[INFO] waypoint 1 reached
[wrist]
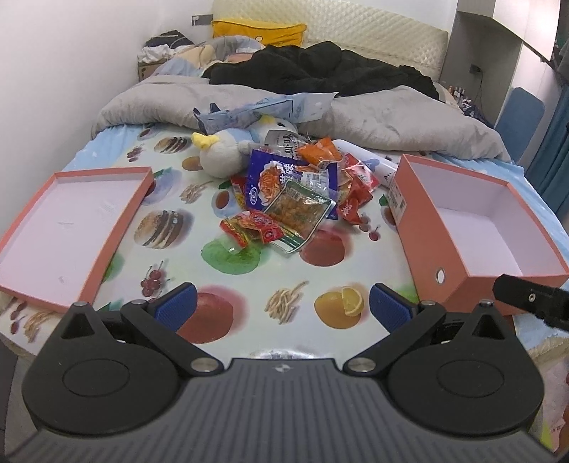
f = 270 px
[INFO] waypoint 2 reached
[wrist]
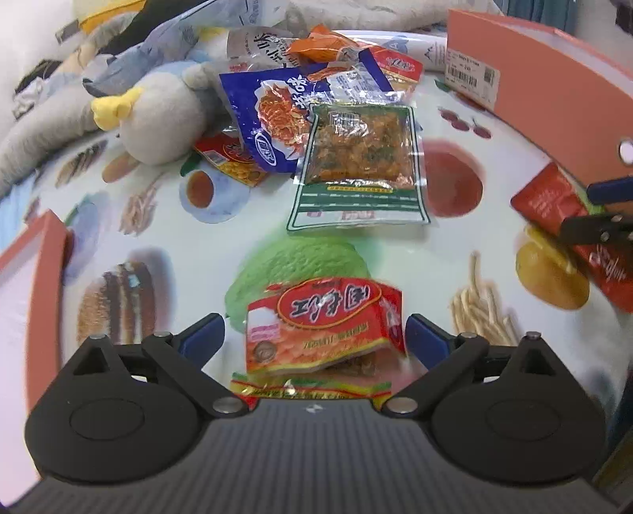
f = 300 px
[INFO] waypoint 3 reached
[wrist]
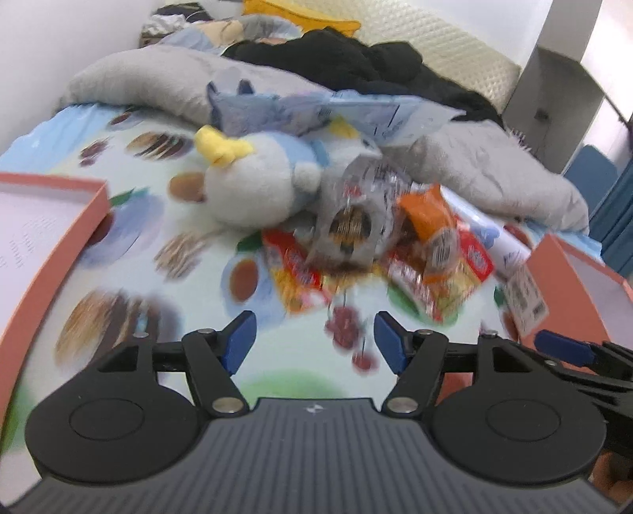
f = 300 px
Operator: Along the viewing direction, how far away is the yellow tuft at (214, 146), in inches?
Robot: 9.1 in
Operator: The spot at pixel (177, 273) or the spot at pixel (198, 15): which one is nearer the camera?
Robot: the spot at pixel (177, 273)
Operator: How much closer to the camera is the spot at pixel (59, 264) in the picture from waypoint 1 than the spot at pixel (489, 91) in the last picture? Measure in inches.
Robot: 46.8 in
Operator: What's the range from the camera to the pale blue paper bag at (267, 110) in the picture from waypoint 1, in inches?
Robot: 21.3 in
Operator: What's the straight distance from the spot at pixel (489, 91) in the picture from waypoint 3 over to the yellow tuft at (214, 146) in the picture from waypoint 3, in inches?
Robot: 80.2 in
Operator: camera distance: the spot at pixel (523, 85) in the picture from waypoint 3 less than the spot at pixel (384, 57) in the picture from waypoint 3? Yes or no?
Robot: no
